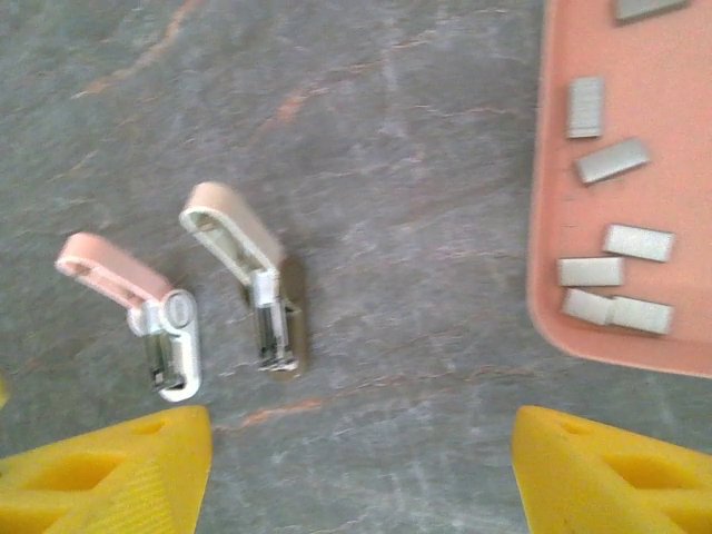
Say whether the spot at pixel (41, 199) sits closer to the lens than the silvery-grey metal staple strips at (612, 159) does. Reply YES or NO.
NO

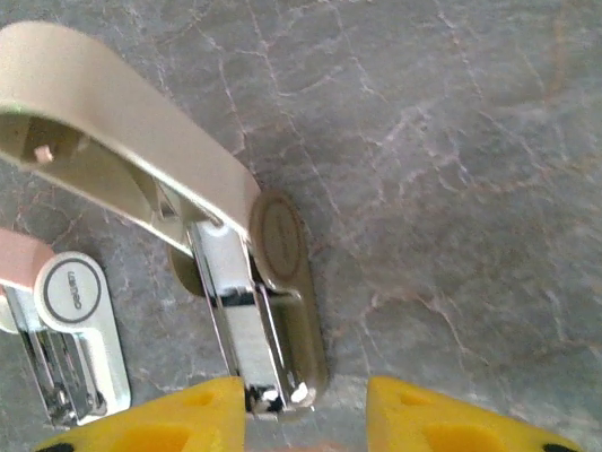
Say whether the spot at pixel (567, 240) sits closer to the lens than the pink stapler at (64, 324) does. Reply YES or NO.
YES

